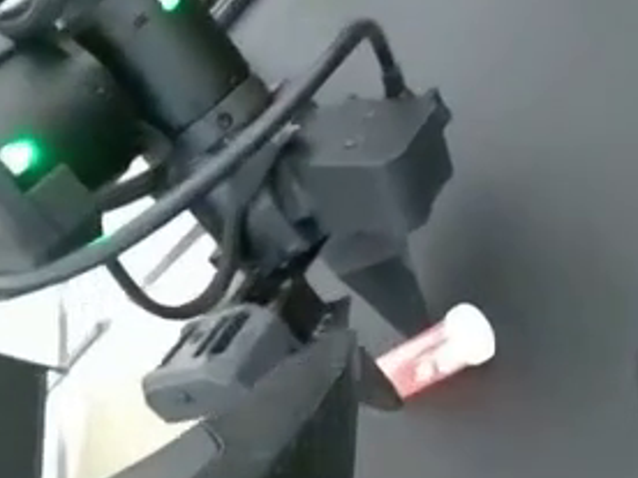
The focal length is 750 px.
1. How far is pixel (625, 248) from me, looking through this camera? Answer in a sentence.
It's roughly 30.3 centimeters from the lens.
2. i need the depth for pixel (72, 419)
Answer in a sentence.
I'd estimate 231.7 centimeters.
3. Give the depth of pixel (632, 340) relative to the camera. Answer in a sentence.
Pixel (632, 340) sits about 28.6 centimeters away.
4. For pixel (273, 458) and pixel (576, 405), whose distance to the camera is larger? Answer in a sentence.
Pixel (576, 405) is further away.
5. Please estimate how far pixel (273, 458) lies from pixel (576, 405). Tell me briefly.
~25.6 centimeters
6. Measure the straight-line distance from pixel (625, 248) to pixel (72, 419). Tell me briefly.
224.5 centimeters
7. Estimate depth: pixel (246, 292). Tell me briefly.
Maybe 28.9 centimeters.
